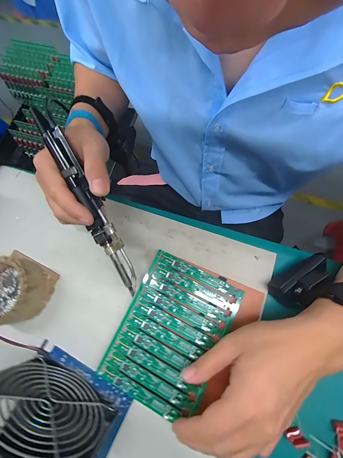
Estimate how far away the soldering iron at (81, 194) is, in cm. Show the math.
Opposite edges: (41, 113), (132, 295)
True span across the line of sight ≈ 21.1 cm
Span in pixels = √((132 - 41)² + (295 - 113)²) = 203 px
Focal length ≈ 210 px
Distance = focal length · true span / span in pixels = 210 · 21.1 / 203 = 21.8 cm
